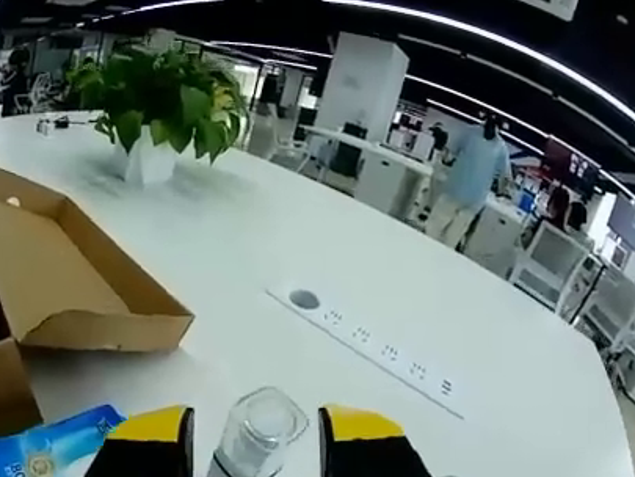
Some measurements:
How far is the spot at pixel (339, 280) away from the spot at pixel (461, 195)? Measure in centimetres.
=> 226.0 centimetres.
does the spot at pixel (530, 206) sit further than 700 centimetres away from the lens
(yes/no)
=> No.
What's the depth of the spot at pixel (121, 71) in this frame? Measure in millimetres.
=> 452 millimetres.
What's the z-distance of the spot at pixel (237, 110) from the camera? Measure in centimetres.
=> 64.1 centimetres.
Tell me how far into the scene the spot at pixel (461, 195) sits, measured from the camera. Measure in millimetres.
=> 2425 millimetres.
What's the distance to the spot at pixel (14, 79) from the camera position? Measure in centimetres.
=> 311.5 centimetres.
